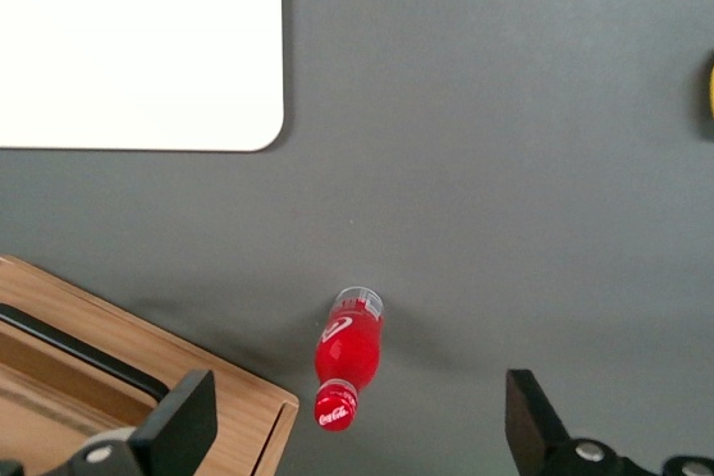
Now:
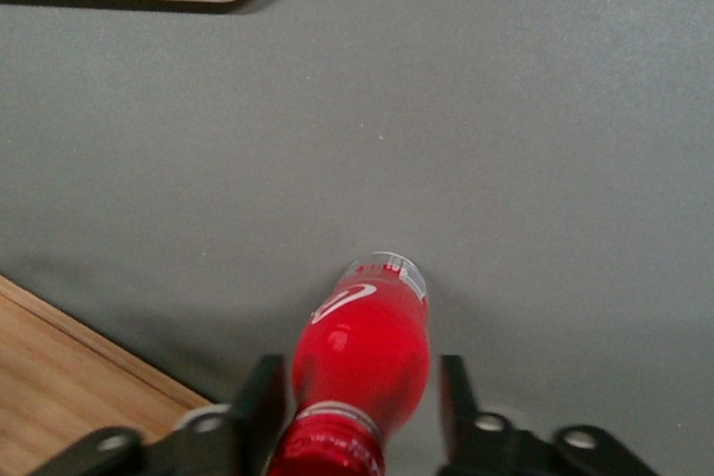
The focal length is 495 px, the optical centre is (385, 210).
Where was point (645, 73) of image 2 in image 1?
[503, 177]
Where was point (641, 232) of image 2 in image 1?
[505, 267]
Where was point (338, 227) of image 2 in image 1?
[329, 273]
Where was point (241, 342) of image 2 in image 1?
[275, 342]
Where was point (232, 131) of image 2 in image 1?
[261, 221]
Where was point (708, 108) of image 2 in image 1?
[540, 195]
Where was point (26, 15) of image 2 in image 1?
[130, 158]
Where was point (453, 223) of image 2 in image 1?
[396, 268]
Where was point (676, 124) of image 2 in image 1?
[522, 206]
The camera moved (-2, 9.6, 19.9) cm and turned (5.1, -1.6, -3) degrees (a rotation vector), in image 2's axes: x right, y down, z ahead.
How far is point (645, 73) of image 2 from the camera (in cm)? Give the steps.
In image 1: (503, 177)
Lens distortion: small
With the camera's turn undone = (503, 177) rotated by (-5.1, 1.6, 3) degrees = (518, 228)
Shift in y = 228 - 73 = 155 px
Pixels from centre = 228 - 210 = 18 px
Depth = (focal length · move down - pixels from centre · move ahead) / shift = (495 · 9.6 - 18 · 19.9) / 155 = (4752 - 358.2) / 155 = 4393.8 / 155 = 28.3 cm
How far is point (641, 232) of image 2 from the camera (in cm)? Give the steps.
In image 1: (505, 267)
Lens distortion: small
With the camera's turn undone = (505, 267) rotated by (-5.1, 1.6, 3) degrees = (517, 320)
Shift in x = 517 - 641 = -124 px
Pixels from centre = 517 - 385 = 132 px
Depth = (focal length · move right - pixels from centre · move ahead) / shift = (495 · (-2) - 132 · 19.9) / (-124) = (-990 - 2626.8) / (-124) = -3616.8 / (-124) = 29.2 cm
